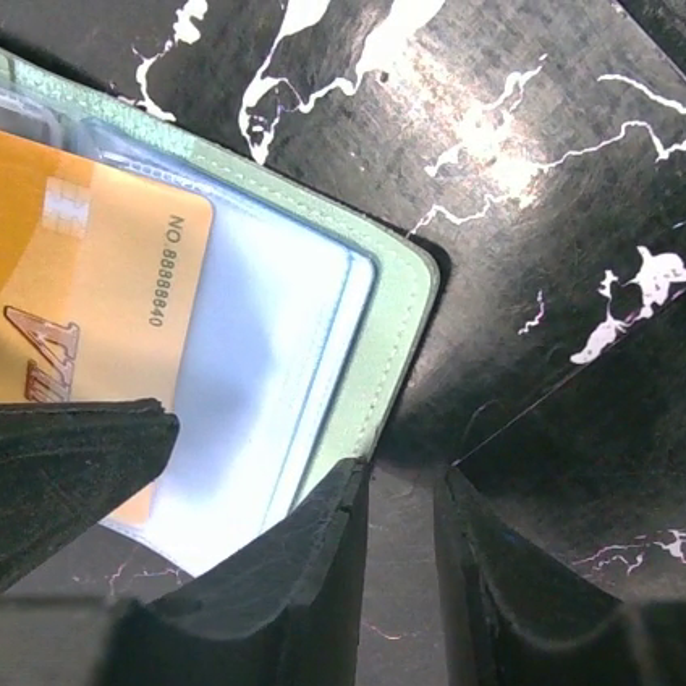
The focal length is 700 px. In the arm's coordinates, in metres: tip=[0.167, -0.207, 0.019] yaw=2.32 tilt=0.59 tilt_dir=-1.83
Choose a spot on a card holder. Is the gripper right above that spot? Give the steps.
Card holder: pixel (317, 283)
Spot straight below the gripper: (405, 466)
Error right in the image ≈ -0.017 m
Error up in the image ≈ 0.040 m
Image right, in the arm's axes = (cos(yaw), sin(yaw)) = (cos(2.32), sin(2.32)) = (-0.681, 0.732)
Image up, in the arm's axes = (-sin(yaw), cos(yaw)) = (-0.732, -0.681)
Move = error right · image right + error up · image up = -0.017 · (-0.681, 0.732) + 0.040 · (-0.732, -0.681) = (-0.018, -0.040) m
Goal = tip + move = (0.167, -0.207) + (-0.018, -0.040) = (0.149, -0.247) m
Length of the move = √((-0.018)² + (-0.040)²) = 0.044 m
Lined up (within 0.02 m)? 0.044 ≥ 0.02, so no
